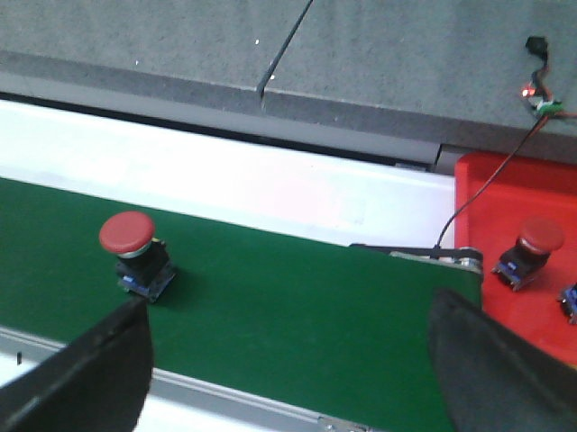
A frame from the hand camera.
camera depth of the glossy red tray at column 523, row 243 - 40.4 centimetres
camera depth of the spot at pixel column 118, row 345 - 9.3 centimetres
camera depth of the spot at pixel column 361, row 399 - 31.3 centimetres
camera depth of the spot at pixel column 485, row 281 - 45.2 centimetres
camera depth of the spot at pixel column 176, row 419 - 37.2 centimetres
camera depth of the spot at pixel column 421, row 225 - 50.6 centimetres
